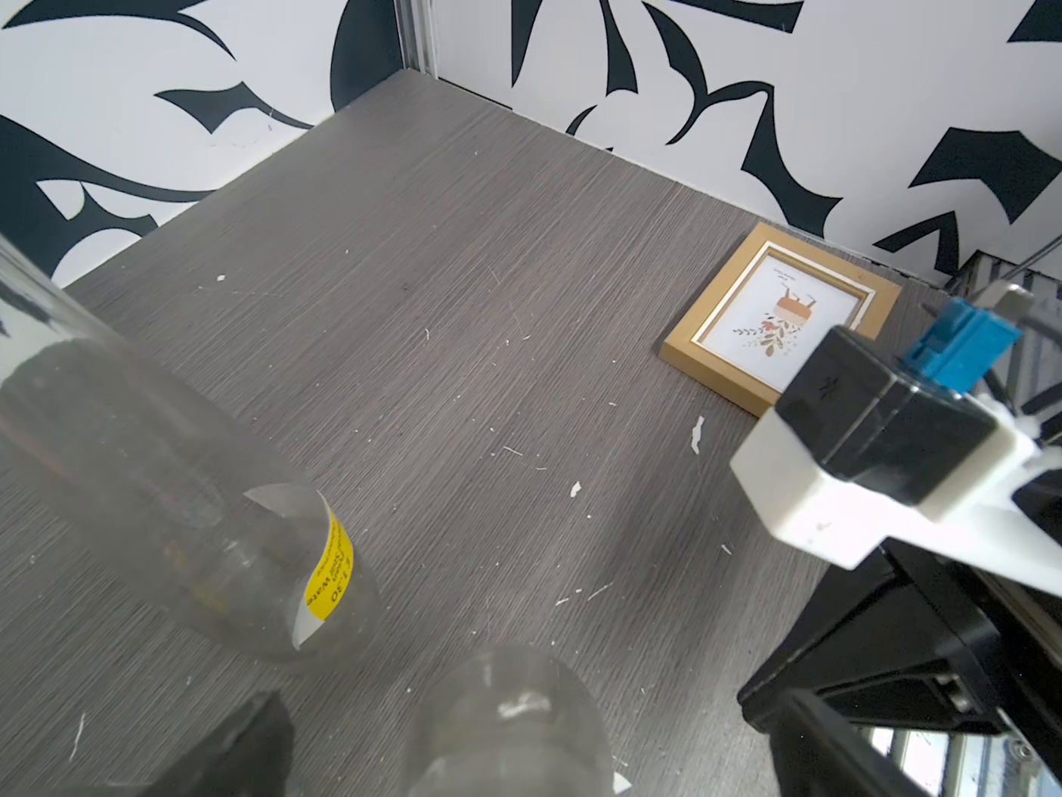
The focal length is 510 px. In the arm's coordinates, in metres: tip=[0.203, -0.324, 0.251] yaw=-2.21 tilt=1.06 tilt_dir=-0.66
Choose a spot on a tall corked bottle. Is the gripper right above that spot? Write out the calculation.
Tall corked bottle: pixel (213, 527)
Where the gripper would land: (513, 774)
Error right in the picture ≈ -0.106 m
Error up in the picture ≈ 0.063 m
Picture right, in the arm's axes = (cos(yaw), sin(yaw)) = (cos(-2.21), sin(-2.21)) = (-0.597, -0.803)
Picture up, in the arm's axes = (-sin(yaw), cos(yaw)) = (0.803, -0.597)
Move = error right × picture right + error up × picture up = -0.106 × (-0.597, -0.803) + 0.063 × (0.803, -0.597) = (0.114, 0.048) m
Goal = tip + move = (0.203, -0.324) + (0.114, 0.048) = (0.317, -0.276) m
Distance to move = √(0.114² + 0.048²) = 0.124 m
Lined up (within 0.02 m)? 0.124 ≥ 0.02, so no
